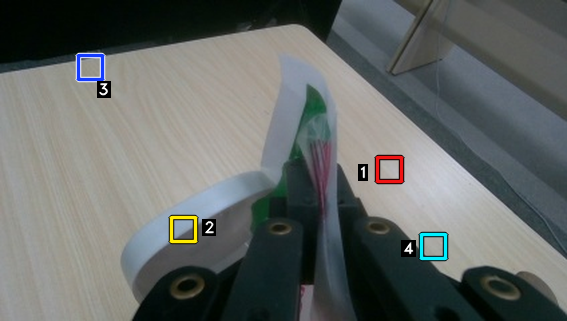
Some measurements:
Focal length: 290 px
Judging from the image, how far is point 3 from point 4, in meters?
0.487 m.
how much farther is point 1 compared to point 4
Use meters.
0.059 m.
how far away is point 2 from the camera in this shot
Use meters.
0.102 m.
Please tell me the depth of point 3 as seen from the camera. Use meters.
0.386 m.
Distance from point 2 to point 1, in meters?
0.337 m.
